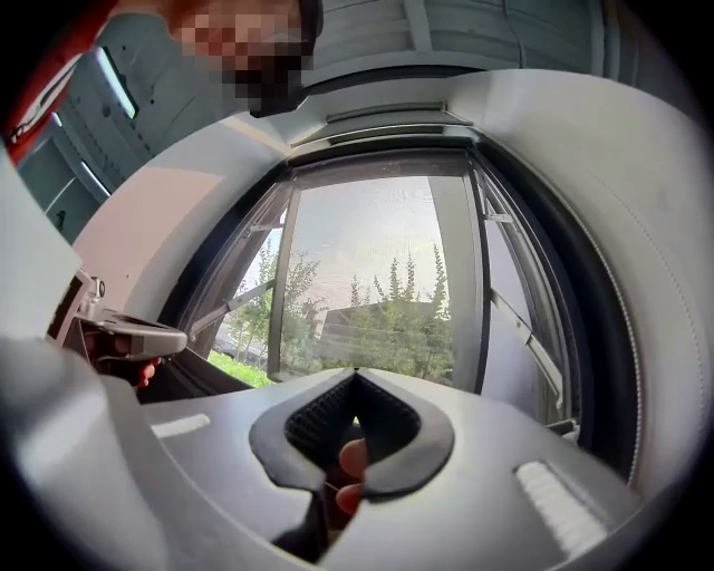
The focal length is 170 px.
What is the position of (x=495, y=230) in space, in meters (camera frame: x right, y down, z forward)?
(0.372, -0.149, 0.364)

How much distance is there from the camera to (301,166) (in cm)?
56.5

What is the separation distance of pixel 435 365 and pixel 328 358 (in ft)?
1.10

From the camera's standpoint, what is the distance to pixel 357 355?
20.02 inches

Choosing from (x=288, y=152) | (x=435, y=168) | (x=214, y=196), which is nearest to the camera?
(x=214, y=196)

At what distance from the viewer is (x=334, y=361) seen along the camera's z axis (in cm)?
52.3

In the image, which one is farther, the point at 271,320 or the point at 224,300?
the point at 271,320

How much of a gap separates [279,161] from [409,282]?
2.228 ft

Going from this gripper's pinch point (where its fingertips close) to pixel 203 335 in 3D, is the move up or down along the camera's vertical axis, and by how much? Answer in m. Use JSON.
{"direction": "down", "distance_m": 0.071}

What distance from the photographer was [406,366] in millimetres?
470

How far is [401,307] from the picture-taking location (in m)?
0.50

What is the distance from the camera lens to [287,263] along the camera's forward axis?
1.968 feet

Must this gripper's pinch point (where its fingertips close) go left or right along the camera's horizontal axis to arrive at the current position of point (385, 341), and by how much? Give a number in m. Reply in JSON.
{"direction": "right", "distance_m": 0.096}

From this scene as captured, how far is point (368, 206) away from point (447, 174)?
312 millimetres

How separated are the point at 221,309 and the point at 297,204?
1.581 ft

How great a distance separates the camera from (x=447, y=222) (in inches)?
19.31

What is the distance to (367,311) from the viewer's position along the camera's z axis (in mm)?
517

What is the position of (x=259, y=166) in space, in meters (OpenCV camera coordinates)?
(-0.332, -0.412, 0.466)

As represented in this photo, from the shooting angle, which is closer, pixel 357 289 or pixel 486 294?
pixel 486 294

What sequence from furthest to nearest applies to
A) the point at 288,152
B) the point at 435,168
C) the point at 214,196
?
the point at 288,152 > the point at 435,168 > the point at 214,196

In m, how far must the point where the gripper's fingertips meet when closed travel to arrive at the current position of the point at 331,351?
0.46

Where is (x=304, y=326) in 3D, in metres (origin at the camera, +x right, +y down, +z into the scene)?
(-0.178, 0.138, 0.562)

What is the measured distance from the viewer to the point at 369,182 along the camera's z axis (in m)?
0.57

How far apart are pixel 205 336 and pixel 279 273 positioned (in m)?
0.31

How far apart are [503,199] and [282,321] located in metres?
0.73

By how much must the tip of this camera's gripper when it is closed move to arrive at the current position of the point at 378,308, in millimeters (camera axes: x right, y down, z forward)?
(77, 14, 403)

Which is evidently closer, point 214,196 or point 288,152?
point 214,196
